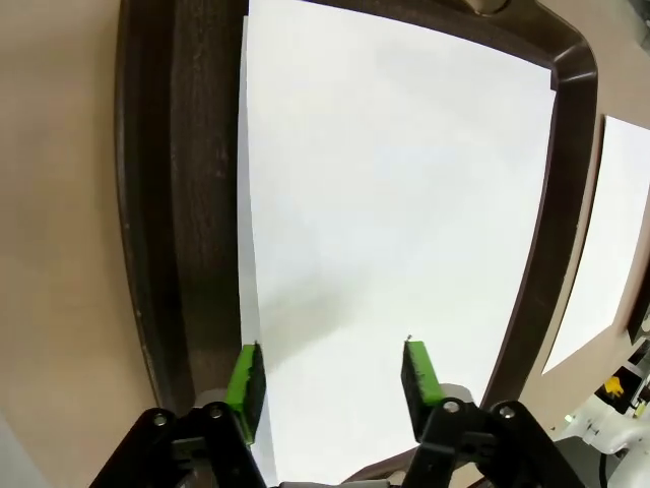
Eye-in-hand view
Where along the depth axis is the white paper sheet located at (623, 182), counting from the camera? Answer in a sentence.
Relative to the camera, the white paper sheet located at (623, 182) sits at a depth of 12.2 inches.
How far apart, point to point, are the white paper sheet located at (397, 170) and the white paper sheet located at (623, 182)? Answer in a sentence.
The direct distance between the white paper sheet located at (397, 170) and the white paper sheet located at (623, 182) works out to 12.9 inches.
